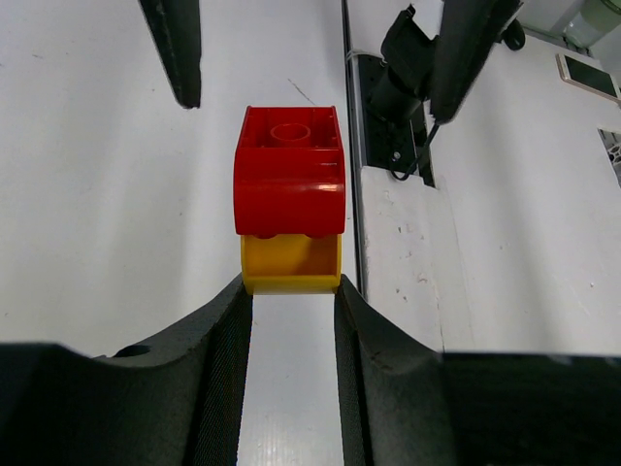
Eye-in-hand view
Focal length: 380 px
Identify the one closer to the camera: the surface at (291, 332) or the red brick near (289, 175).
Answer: The red brick near (289, 175).
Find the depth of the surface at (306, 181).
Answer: About 4.2 inches.
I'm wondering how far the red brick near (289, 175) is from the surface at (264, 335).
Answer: About 11.5 inches.
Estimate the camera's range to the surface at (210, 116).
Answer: About 17.9 inches.
